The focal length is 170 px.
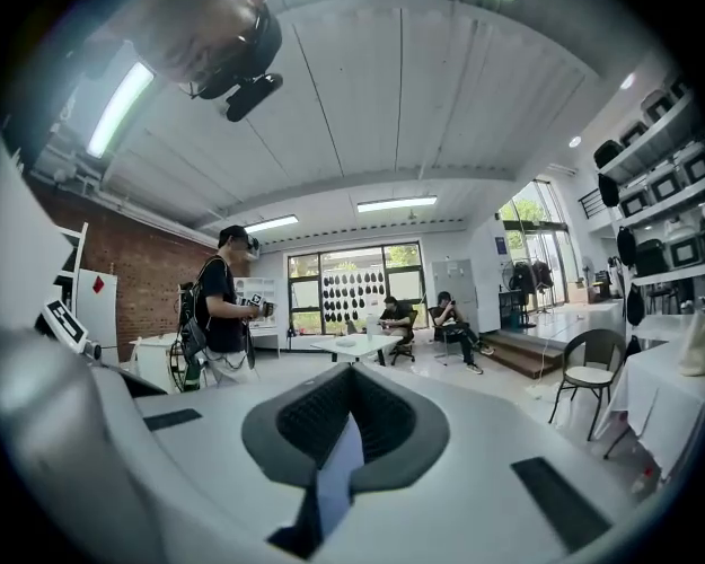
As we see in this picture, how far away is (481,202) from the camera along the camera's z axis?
2.88m

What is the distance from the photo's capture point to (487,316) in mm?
3094

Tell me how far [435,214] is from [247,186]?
3.72 metres

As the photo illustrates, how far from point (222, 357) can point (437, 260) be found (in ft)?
14.12

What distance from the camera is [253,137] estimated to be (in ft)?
4.46

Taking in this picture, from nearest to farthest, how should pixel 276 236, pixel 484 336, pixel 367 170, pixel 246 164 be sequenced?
1. pixel 246 164
2. pixel 367 170
3. pixel 484 336
4. pixel 276 236

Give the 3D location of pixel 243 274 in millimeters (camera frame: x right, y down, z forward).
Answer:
(-3060, -198, 4328)

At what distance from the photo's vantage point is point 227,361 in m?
0.86

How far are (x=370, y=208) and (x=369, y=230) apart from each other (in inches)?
65.25

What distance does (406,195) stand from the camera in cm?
279.6

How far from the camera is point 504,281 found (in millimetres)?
3464

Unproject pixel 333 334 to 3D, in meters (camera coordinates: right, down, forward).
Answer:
(-0.502, 1.374, 4.367)

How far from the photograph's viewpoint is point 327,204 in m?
2.96

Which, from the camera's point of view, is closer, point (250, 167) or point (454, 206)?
point (250, 167)

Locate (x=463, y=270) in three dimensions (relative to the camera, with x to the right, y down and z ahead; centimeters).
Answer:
(237.2, -24.9, 330.4)

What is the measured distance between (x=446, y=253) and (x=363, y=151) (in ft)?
10.28

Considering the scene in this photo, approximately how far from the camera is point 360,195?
2.76 metres

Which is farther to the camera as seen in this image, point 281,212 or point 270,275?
point 270,275

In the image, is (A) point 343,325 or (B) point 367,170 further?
(A) point 343,325

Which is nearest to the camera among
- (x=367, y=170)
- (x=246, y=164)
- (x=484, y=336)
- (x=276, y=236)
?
(x=246, y=164)

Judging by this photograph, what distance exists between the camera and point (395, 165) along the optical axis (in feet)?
6.70

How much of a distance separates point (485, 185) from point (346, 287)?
3.75 metres

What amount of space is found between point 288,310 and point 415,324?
3322 millimetres
